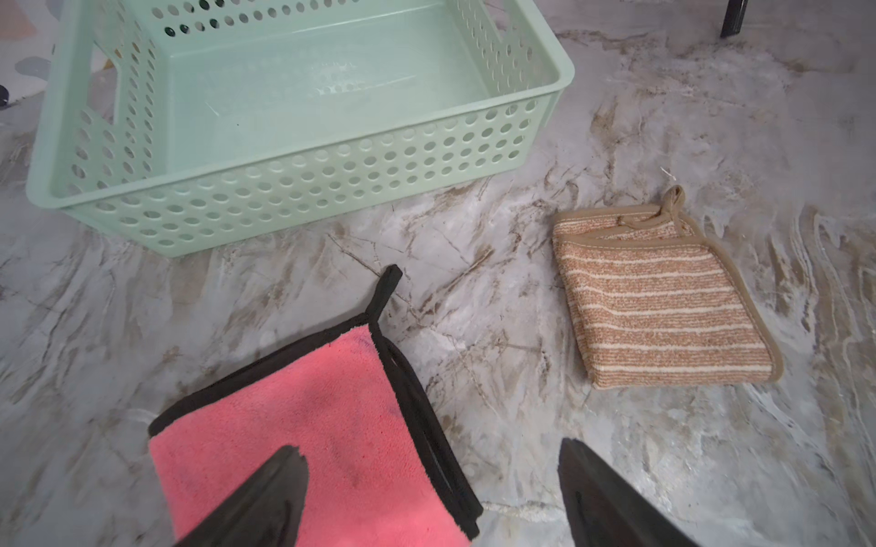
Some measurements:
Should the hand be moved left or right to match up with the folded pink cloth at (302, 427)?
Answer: Left.
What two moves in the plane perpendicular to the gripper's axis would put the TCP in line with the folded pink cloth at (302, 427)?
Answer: Left: 7.9 cm / down: 6.9 cm.
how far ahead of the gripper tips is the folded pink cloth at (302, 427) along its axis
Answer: 6.4 cm.
